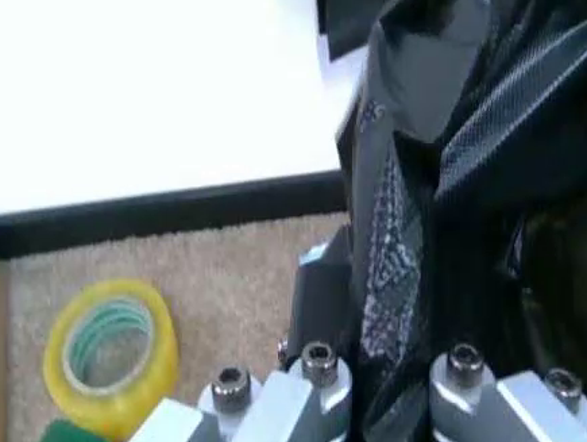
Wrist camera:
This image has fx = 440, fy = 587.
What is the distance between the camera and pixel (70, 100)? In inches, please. ~17.3 inches
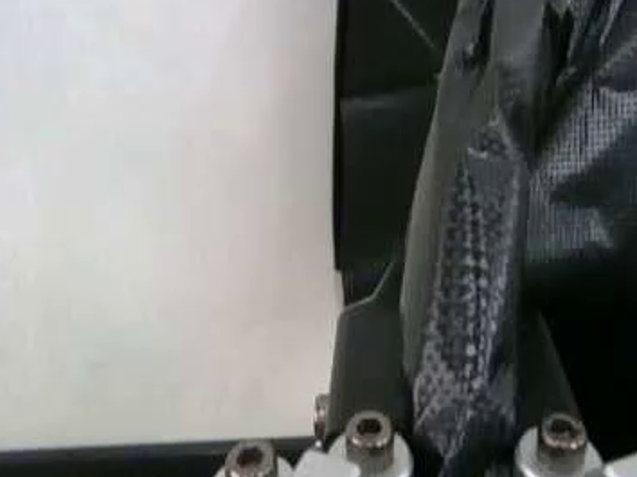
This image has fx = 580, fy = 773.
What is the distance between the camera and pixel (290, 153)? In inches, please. ~16.6 inches
